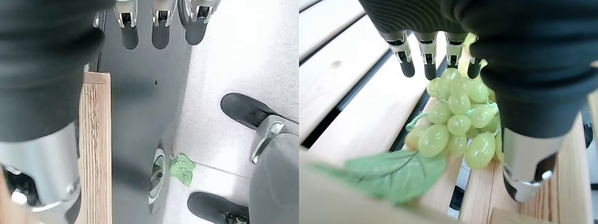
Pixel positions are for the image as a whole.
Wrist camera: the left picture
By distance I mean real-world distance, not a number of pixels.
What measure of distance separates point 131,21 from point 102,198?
0.139 meters

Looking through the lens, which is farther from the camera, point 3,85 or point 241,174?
point 241,174

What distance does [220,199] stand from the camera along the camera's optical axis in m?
0.620

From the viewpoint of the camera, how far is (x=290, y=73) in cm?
56.8

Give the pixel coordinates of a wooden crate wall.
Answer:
[94, 161]

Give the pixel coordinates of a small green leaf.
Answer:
[182,168]

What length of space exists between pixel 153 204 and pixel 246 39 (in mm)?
460

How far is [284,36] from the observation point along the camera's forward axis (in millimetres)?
563

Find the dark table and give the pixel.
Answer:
(142,110)

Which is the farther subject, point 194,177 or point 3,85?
point 194,177

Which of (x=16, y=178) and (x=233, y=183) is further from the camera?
(x=233, y=183)

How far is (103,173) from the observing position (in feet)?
0.593

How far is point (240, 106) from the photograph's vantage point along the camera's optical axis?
1.879ft

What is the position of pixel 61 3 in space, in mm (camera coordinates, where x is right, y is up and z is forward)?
(-19, 23, 47)

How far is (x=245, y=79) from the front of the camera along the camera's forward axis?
594 mm

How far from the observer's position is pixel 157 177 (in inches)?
20.75

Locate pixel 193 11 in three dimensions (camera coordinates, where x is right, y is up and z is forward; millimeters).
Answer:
(28, 65, 146)

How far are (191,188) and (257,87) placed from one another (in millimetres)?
318

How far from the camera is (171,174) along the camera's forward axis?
646 mm
